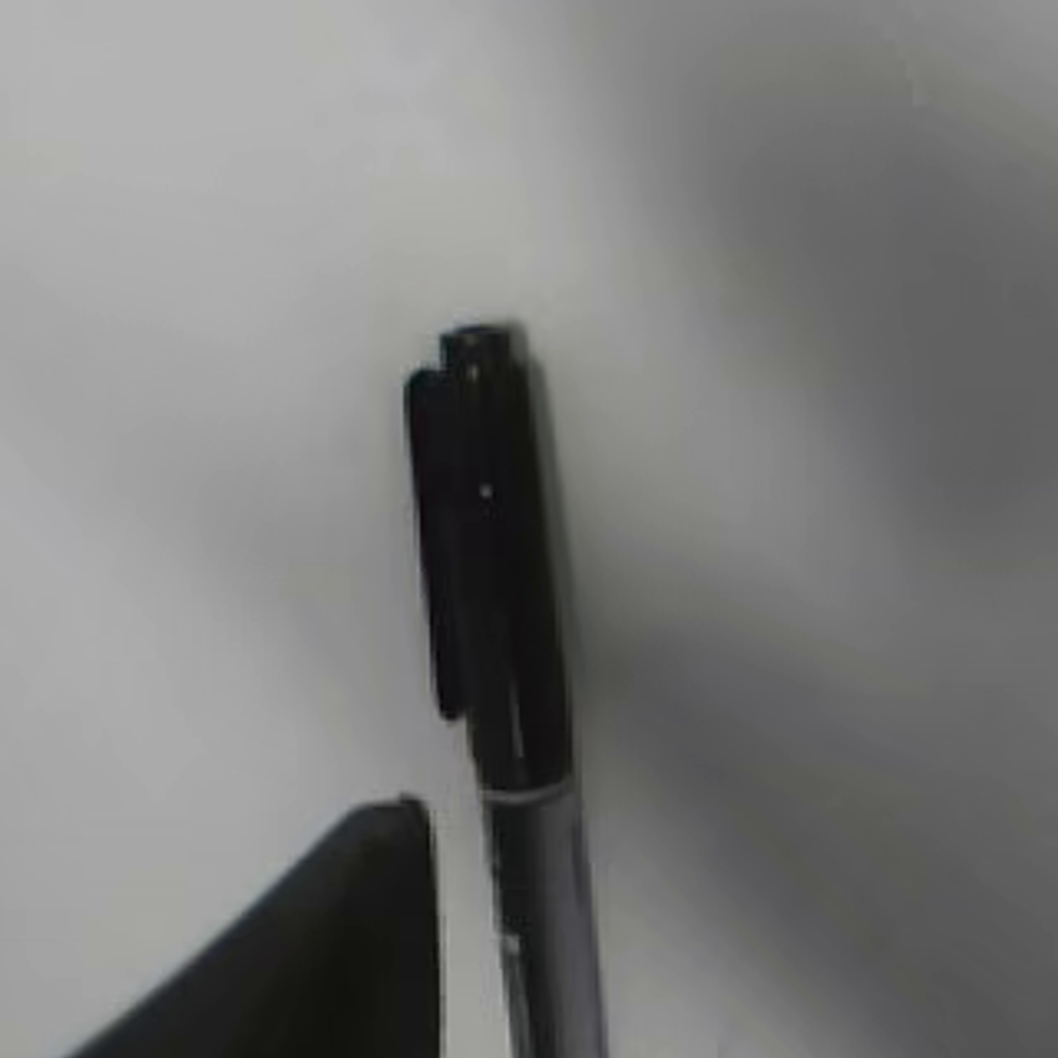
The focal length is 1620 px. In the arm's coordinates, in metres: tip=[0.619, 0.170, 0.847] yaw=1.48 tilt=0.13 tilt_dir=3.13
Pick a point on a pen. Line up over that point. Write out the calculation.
Pen: pixel (500, 679)
Where the gripper would land: (747, 624)
Offset right in the image ≈ -0.027 m
Offset up in the image ≈ -0.003 m
Image right, in the arm's axes = (cos(yaw), sin(yaw)) = (cos(1.48), sin(1.48)) = (0.091, 0.996)
Image up, in the arm's axes = (-sin(yaw), cos(yaw)) = (-0.996, 0.091)
Move = offset right · image right + offset up · image up = -0.027 · (0.091, 0.996) + (-0.003) · (-0.996, 0.091) = (0.001, -0.027) m
Target = tip + move = (0.619, 0.170) + (0.001, -0.027) = (0.620, 0.143) m
Distance to move = √(0.001² + (-0.027)²) = 0.027 m
Lined up to begin with (within 0.02 m)? 0.027 ≥ 0.02, so no
